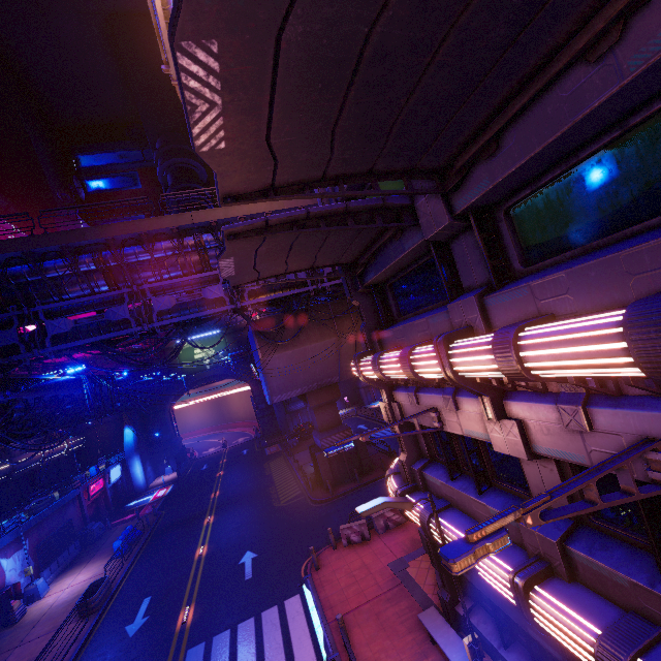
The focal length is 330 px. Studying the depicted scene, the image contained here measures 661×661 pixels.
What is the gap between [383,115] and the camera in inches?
169

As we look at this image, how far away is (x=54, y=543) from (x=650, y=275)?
36729mm

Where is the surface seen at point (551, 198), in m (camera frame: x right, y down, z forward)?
(3.54, -2.11, 5.30)

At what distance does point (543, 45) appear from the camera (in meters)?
3.76

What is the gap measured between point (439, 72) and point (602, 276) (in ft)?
10.6

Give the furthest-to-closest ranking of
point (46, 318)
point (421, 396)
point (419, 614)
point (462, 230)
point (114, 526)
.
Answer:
point (114, 526)
point (46, 318)
point (419, 614)
point (421, 396)
point (462, 230)

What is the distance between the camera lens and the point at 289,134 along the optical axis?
13.5 ft

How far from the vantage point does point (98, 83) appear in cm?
5900

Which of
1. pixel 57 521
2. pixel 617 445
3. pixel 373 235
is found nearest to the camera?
pixel 617 445

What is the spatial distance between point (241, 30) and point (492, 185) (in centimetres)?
435

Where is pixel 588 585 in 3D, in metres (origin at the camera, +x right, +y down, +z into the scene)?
(4.46, 4.41, 5.72)

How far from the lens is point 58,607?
19.8 m

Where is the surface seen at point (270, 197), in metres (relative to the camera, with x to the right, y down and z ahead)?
(-0.95, -2.08, 5.18)

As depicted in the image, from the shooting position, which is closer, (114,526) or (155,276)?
(155,276)

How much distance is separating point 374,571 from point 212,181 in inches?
3001

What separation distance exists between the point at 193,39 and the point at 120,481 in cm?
4930

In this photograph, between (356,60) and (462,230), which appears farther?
(462,230)

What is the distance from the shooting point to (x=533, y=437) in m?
6.00

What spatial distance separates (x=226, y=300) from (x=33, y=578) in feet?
79.3

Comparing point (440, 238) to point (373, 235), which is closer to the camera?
point (440, 238)

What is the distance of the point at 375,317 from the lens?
1159cm

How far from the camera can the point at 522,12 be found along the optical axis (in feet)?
10.9

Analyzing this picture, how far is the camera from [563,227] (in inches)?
206
